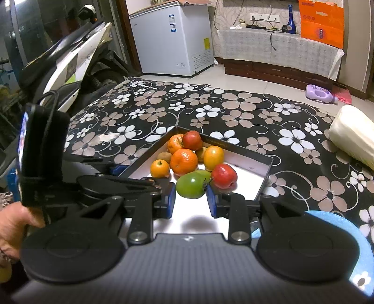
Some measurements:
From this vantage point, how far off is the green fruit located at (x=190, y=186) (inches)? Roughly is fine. 5
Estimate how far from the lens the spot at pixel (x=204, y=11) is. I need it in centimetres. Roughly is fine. 156
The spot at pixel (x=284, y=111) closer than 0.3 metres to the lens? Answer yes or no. No.
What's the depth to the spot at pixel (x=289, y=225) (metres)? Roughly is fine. 0.06
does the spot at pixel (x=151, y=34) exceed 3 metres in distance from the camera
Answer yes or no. No.
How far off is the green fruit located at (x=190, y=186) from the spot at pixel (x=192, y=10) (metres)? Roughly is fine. 1.92
